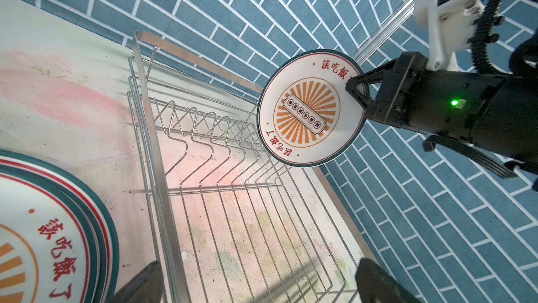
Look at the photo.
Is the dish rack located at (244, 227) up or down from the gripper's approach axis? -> It's down in the gripper's frame.
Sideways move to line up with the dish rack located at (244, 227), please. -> Around 2.2 cm to the left.
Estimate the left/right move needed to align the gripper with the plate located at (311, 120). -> About 8.6 cm to the right.
